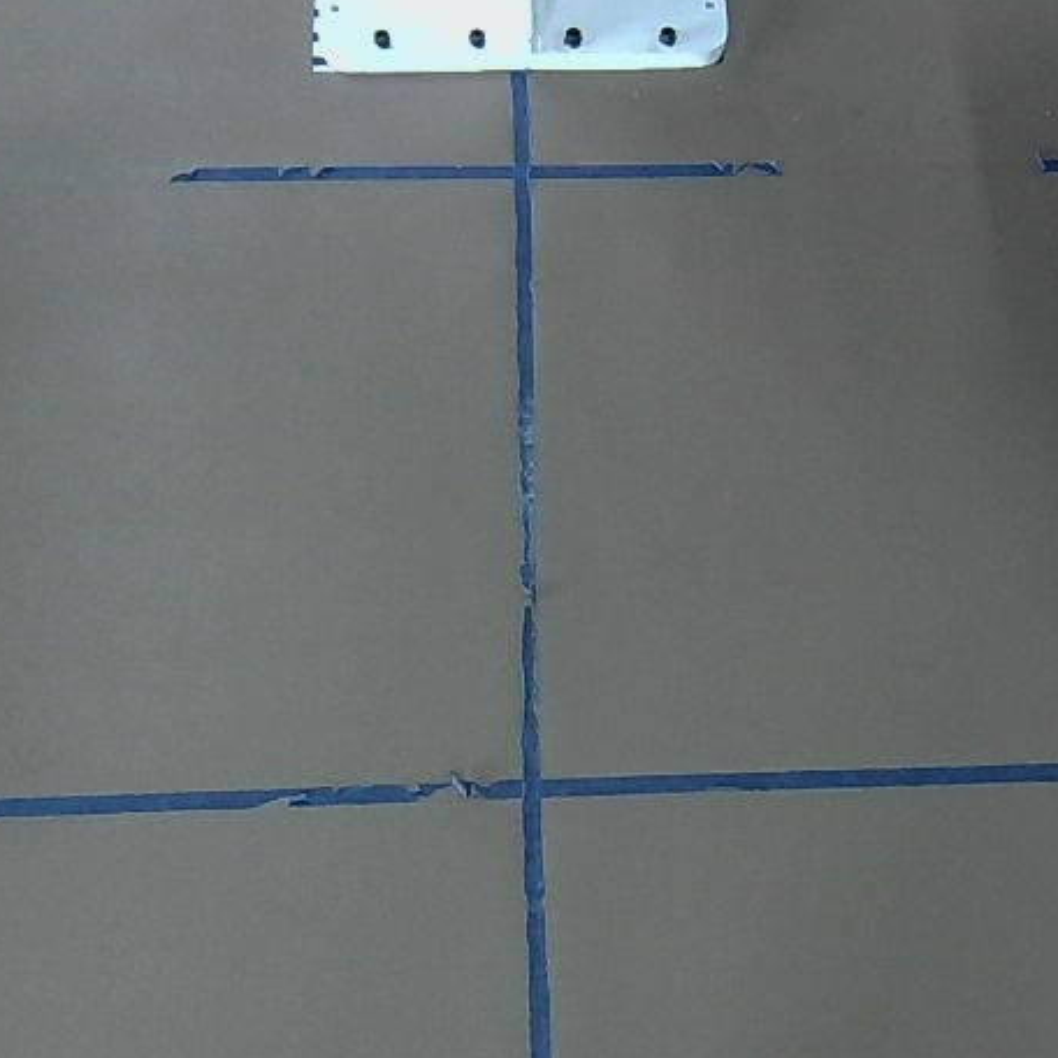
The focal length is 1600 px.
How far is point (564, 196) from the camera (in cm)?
99.3
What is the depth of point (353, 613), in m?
0.87
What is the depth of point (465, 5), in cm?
102.9
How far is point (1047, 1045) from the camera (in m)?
0.79
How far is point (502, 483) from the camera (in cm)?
91.2
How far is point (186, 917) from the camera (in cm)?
80.2
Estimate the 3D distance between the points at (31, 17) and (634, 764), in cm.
62.7
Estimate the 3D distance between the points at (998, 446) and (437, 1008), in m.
0.45
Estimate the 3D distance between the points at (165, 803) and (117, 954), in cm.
7.9
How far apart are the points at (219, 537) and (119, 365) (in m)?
0.13
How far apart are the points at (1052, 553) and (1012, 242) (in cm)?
21.4
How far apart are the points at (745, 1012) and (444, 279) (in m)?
0.46
